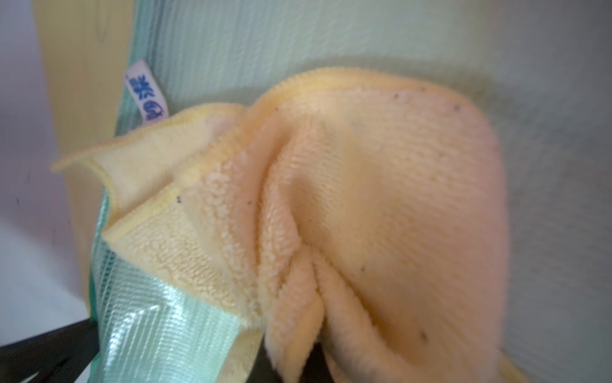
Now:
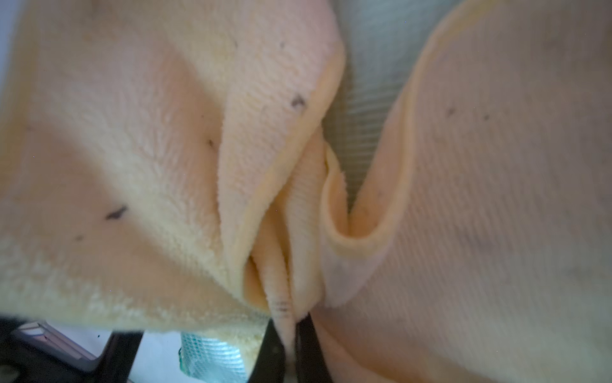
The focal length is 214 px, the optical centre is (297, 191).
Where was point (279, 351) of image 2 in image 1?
moved
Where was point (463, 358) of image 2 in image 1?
out of view
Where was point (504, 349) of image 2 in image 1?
out of view
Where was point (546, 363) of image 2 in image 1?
out of view
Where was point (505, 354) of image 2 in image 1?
out of view
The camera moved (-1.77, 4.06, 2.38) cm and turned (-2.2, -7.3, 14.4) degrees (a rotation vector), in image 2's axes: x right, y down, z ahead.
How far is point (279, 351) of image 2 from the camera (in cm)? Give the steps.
In image 1: it moved, so can't triangulate
Estimated depth ≈ 6.8 cm
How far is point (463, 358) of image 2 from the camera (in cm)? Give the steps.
In image 1: out of view, so can't triangulate
Estimated depth ≈ 8.4 cm
